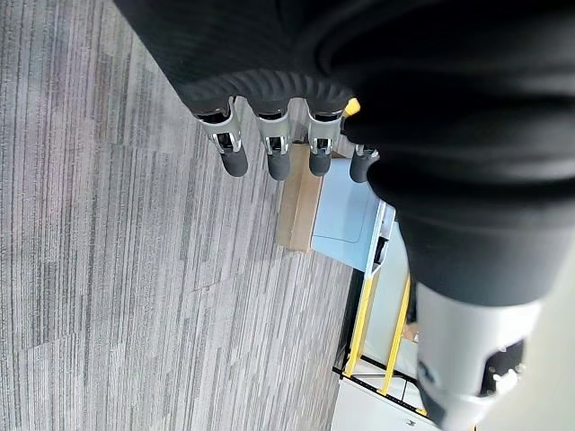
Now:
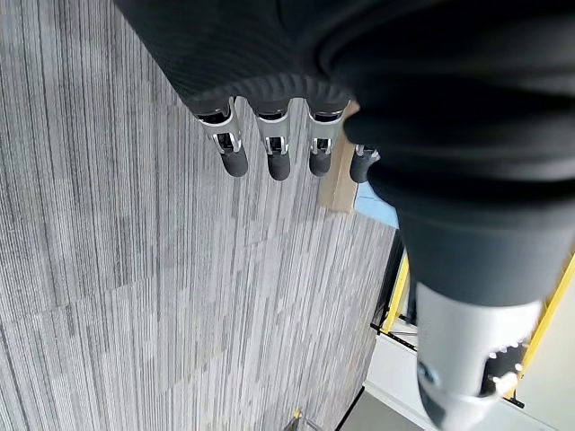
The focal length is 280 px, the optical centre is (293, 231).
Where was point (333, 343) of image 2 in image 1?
[293, 394]
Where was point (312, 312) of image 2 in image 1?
[269, 360]
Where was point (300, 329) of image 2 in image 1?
[256, 381]
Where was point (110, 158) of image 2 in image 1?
[39, 197]
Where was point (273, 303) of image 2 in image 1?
[226, 353]
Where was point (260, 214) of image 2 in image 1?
[212, 254]
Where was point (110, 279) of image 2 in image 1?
[26, 337]
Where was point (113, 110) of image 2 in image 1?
[48, 147]
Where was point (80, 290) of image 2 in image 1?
out of view
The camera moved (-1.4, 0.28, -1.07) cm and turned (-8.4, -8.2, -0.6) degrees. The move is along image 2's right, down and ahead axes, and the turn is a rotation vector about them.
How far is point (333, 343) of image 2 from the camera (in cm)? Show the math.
In image 1: (293, 394)
Lens distortion: small
With the camera's turn undone = (293, 394) rotated by (8.4, 8.2, 0.6) degrees = (331, 344)
Disparity in x = 331 - 333 = -2 px, too small to triangulate
Estimated depth ≈ 188.3 cm
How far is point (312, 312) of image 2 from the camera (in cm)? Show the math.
In image 1: (269, 360)
Lens distortion: small
With the camera's turn undone = (269, 360) rotated by (8.4, 8.2, 0.6) degrees = (308, 313)
Disparity in x = 308 - 312 = -4 px, too small to triangulate
Estimated depth ≈ 144.7 cm
